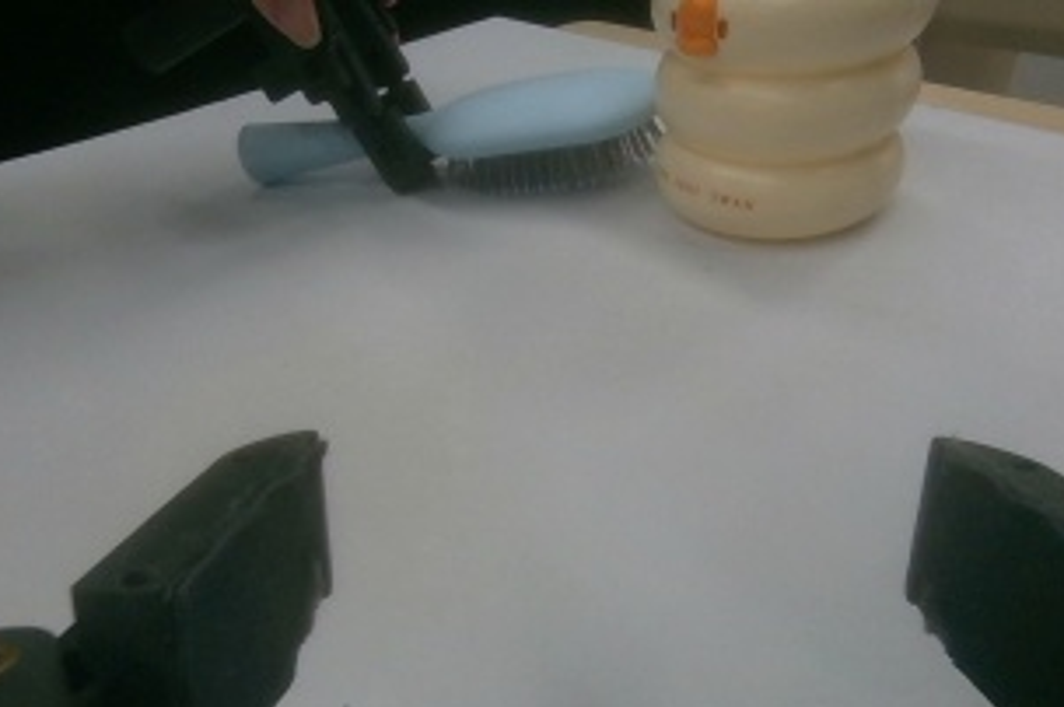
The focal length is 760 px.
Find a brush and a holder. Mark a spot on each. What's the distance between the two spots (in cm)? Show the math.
Brush: pixel (509, 120), depth ≈ 35.2 cm
Holder: pixel (789, 120), depth ≈ 27.6 cm
Gap across the image ≈ 11.0 cm
Depth gap = 35.2 - 27.6 = 7.6 cm
Straight-line distance = √(gap across the image² + depth gap²) = √(11.0² + 7.6²) = 13.4 cm
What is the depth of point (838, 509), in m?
0.204
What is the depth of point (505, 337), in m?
0.278
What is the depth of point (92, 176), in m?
0.434
